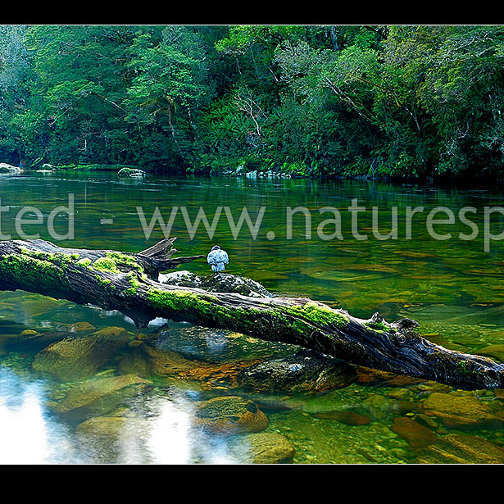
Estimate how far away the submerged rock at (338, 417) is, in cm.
316.8
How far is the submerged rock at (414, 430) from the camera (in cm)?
299.4
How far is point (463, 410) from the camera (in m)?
3.189
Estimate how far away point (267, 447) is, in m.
2.879
